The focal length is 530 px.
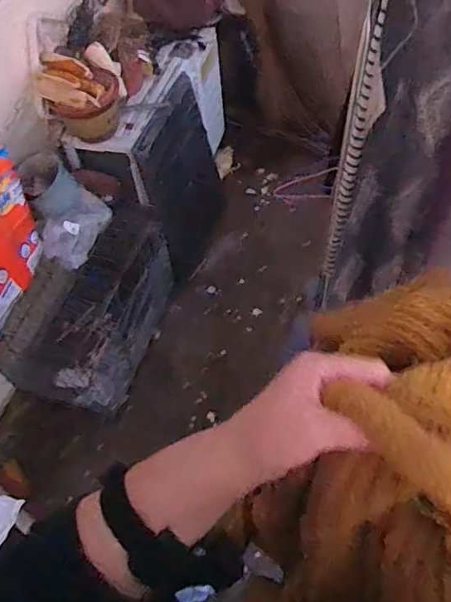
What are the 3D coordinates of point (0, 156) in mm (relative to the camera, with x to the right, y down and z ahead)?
(-521, -335, 1193)

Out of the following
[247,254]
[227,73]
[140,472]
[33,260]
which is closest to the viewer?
[140,472]

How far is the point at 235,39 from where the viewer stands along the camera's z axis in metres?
2.027

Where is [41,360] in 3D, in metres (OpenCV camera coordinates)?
(-0.588, 0.186, 1.695)

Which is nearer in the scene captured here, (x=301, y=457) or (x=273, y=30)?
(x=301, y=457)

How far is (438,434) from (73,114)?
4.109ft

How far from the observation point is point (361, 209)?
2.776 feet

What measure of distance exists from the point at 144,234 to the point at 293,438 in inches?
49.53

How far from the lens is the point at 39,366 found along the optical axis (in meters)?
1.694

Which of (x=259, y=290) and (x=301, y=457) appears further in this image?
(x=259, y=290)

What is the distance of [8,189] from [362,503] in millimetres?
1162

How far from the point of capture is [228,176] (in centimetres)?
213.7

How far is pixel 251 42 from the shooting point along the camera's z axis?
200.4cm

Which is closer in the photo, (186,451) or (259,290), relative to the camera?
(186,451)

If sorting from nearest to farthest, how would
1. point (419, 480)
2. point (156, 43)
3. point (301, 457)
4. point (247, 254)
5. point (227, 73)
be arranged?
point (419, 480) → point (301, 457) → point (156, 43) → point (247, 254) → point (227, 73)

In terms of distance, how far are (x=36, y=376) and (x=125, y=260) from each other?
0.491 metres

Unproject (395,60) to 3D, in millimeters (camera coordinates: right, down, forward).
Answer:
(207, -293, 630)

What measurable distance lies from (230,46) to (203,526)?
203.4cm

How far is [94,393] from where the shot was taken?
5.298ft

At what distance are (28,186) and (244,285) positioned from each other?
80.2 centimetres

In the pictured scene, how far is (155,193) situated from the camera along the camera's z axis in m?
1.550

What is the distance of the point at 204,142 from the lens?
68.92 inches

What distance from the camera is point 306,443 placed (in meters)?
0.334
